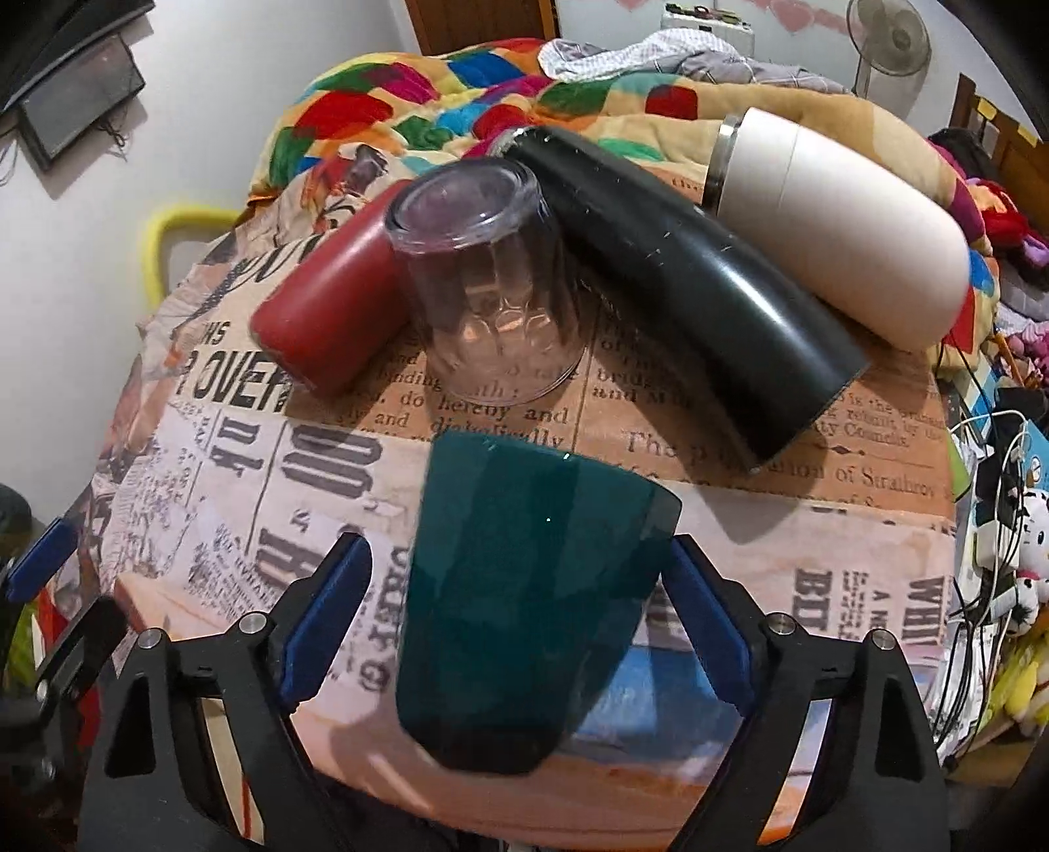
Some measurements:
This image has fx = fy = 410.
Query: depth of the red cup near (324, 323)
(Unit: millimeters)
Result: 152
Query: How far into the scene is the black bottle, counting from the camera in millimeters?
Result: 101
